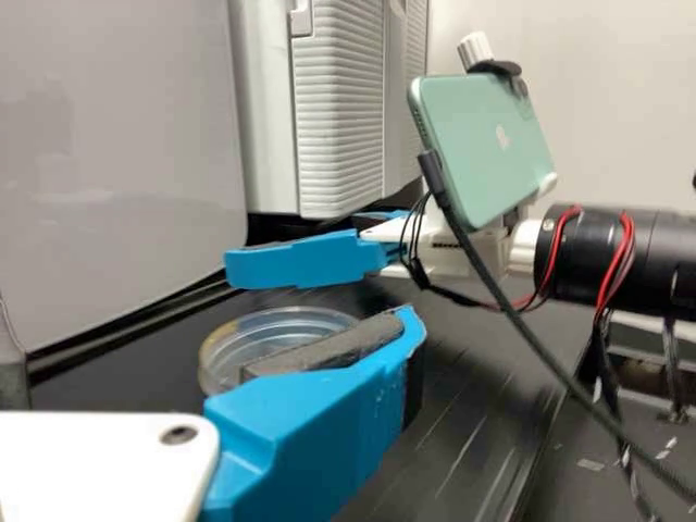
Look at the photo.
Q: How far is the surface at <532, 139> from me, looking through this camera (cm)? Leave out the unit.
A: 32.9
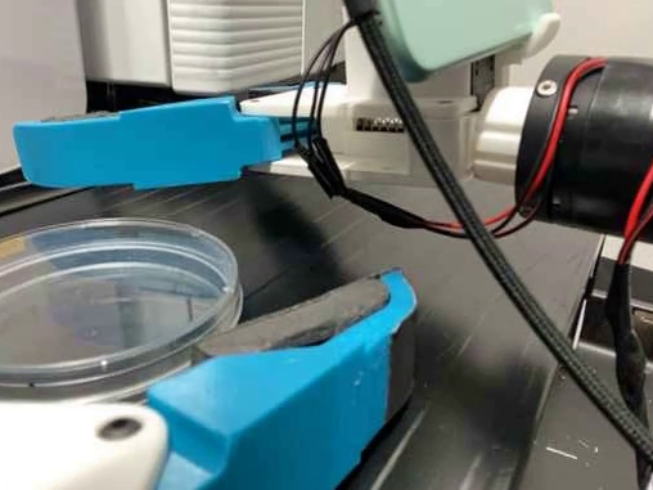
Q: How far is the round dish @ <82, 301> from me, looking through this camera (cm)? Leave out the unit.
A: 20.6
